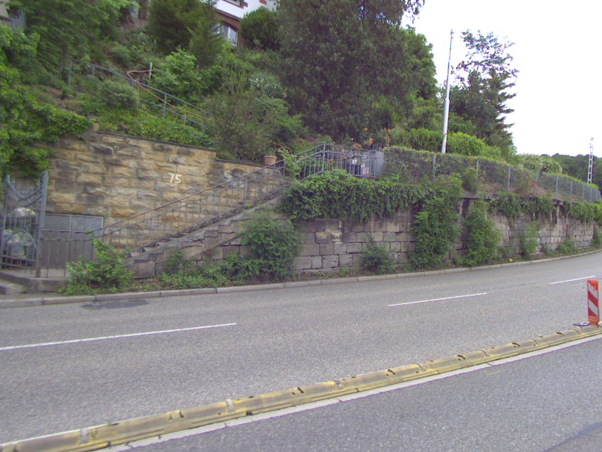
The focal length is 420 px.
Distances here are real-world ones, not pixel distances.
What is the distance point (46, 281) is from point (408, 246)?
31.5ft

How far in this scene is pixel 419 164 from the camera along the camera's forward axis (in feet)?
46.5

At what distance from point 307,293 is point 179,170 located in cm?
516

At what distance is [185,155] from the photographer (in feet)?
39.2

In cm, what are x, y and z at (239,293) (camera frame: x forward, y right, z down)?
(976, -138, 148)

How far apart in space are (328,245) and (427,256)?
12.2 feet

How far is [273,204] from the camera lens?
10792 millimetres

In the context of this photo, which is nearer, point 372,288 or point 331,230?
point 372,288

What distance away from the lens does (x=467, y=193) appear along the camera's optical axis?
14.7 m

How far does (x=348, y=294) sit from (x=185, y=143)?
6217mm

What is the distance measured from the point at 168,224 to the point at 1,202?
11.9 feet

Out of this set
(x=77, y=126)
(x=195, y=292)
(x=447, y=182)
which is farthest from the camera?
(x=447, y=182)

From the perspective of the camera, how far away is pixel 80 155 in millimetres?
10857

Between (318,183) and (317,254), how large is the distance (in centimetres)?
185

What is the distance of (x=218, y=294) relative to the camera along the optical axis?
919 cm

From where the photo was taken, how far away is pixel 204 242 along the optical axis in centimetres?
1006

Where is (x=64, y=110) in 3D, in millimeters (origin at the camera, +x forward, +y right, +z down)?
(10654, -5718, -2695)

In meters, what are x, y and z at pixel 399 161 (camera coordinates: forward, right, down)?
(12.81, 3.04, -1.91)

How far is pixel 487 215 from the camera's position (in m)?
14.8

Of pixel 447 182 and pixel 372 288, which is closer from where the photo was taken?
pixel 372 288

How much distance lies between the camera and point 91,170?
1096 cm

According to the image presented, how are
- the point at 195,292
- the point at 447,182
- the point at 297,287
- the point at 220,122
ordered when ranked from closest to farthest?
the point at 195,292 → the point at 297,287 → the point at 220,122 → the point at 447,182

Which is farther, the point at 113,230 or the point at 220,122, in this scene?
the point at 220,122
